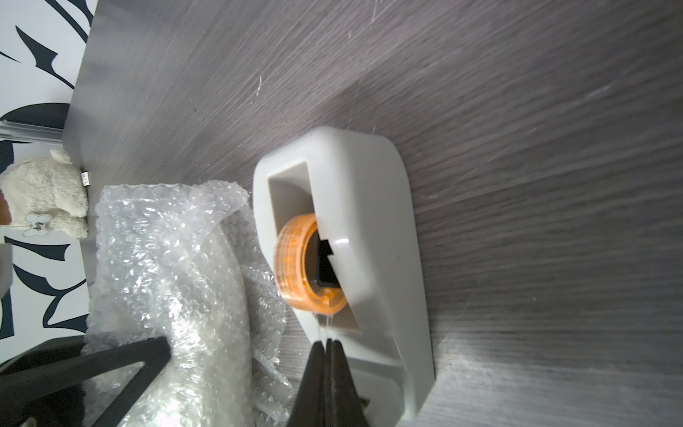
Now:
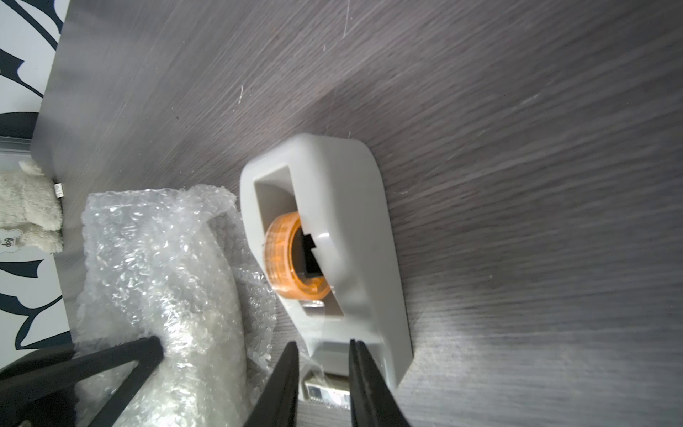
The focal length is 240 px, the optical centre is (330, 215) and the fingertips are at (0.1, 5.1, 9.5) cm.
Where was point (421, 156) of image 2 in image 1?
[456, 156]
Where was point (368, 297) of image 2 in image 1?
[388, 311]
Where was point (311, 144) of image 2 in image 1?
[332, 139]
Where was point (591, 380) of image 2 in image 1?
out of view
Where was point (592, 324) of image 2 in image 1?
[666, 367]
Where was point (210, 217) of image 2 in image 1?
[222, 217]
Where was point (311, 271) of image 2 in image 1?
[325, 280]
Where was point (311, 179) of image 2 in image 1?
[331, 177]
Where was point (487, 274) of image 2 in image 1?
[530, 296]
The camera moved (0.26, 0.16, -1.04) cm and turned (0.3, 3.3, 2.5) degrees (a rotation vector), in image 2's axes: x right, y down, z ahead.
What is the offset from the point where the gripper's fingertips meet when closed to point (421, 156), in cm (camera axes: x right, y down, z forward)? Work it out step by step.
Same point in image 1: (456, 156)
Lens distortion: small
Without the rotation = (456, 156) rotated by (-0.3, -3.3, -2.5) degrees = (436, 154)
Shift in x = 436 - 421 = 15 px
Pixels from centre = 436 - 330 = 106 px
Depth = (focal length × move right - pixels from centre × move ahead) / shift = (240 × 0.26 - 106 × (-1.04)) / 15 = (62.4 - (-110.24)) / 15 = 172.64 / 15 = 11.5 cm
Right of the camera ≈ 4.4 cm
Down from the camera ≈ -2.6 cm
From the fingertips = (right, down, depth) - fingertips = (4.4, -2.6, 11.5) - (0.1, 5.1, 9.5) = (4.3, -7.7, 2.0) cm
Would closing now pinch that exact spot? no
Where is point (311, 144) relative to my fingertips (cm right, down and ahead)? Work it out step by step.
Same point in image 1: (332, 139)
Lens distortion: small
Without the rotation = (332, 139) rotated by (-0.3, -3.3, -2.5) degrees = (315, 141)
Shift in x = 315 - 311 = 4 px, too small to triangulate
Estimated depth ≈ 9.7 cm
Right of the camera ≈ -0.7 cm
Down from the camera ≈ -2.7 cm
From the fingertips = (right, down, depth) - fingertips = (-0.7, -2.7, 9.7) - (0.1, 5.1, 9.5) = (-0.8, -7.8, 0.2) cm
Would closing now pinch that exact spot? no
